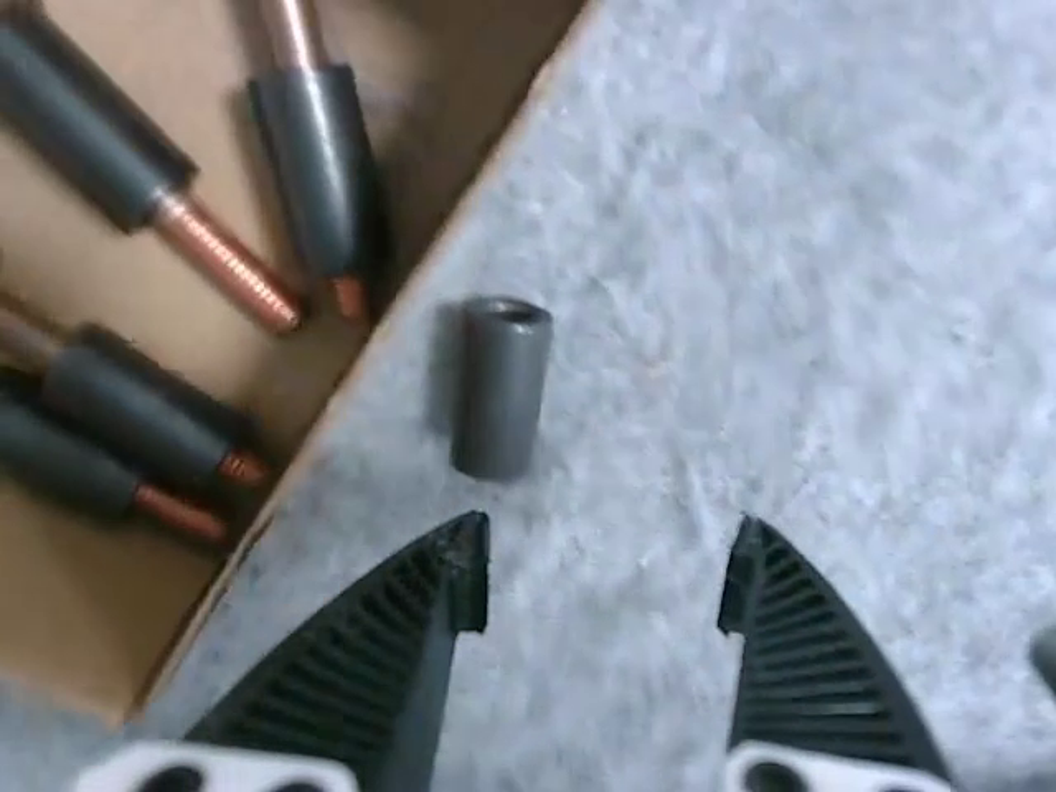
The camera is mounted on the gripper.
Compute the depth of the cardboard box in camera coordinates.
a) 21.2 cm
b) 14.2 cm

b

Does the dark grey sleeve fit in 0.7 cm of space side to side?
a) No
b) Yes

a

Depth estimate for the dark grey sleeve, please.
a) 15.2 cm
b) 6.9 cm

a

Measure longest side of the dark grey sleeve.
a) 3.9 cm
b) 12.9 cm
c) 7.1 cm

a

